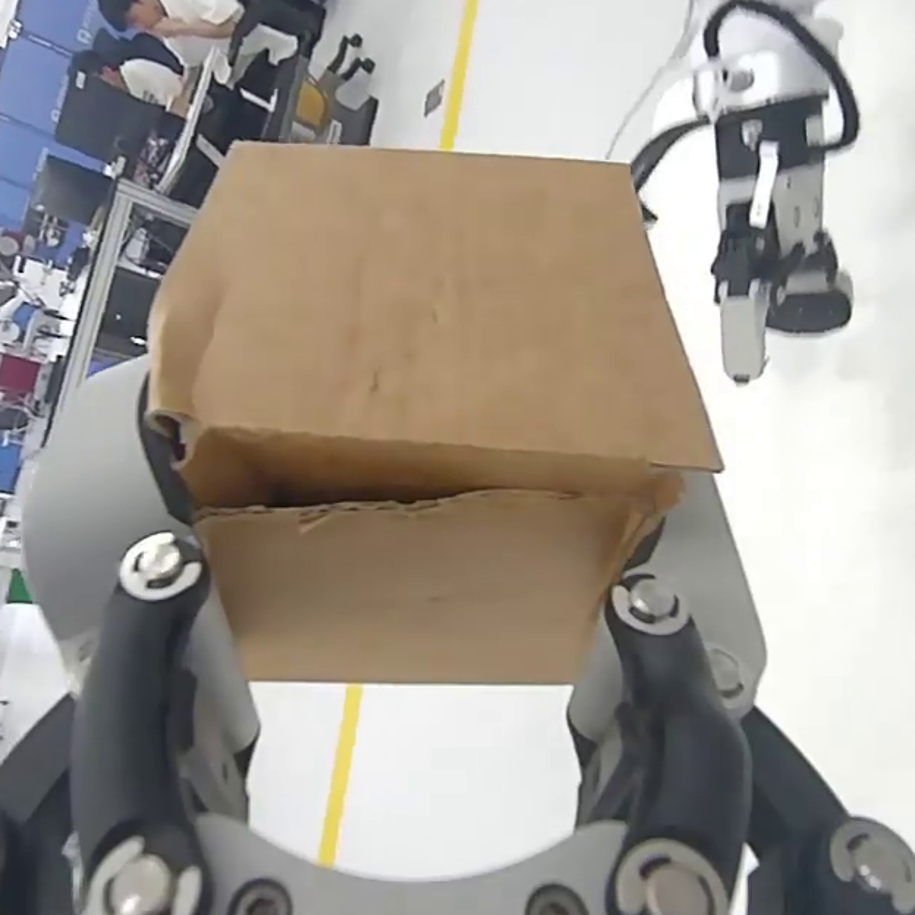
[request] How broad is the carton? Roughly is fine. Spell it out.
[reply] Eight centimetres
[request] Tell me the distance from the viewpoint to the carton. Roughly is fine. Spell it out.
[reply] Ten centimetres
